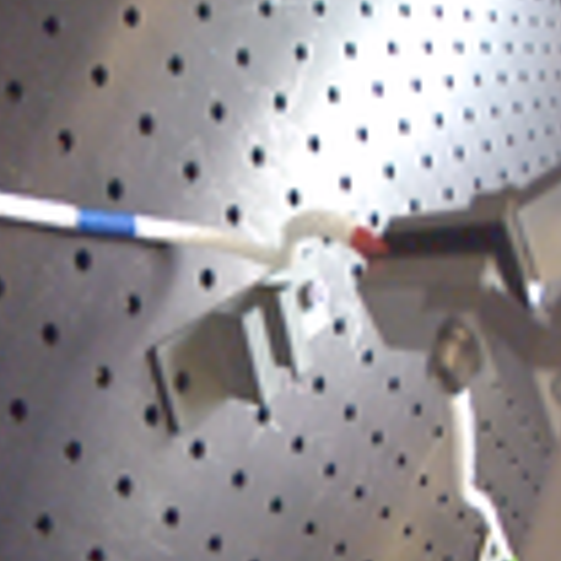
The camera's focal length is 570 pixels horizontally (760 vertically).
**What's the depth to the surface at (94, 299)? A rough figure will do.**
8 in

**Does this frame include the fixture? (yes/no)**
yes

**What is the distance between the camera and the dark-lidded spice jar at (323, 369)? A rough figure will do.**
not in this picture

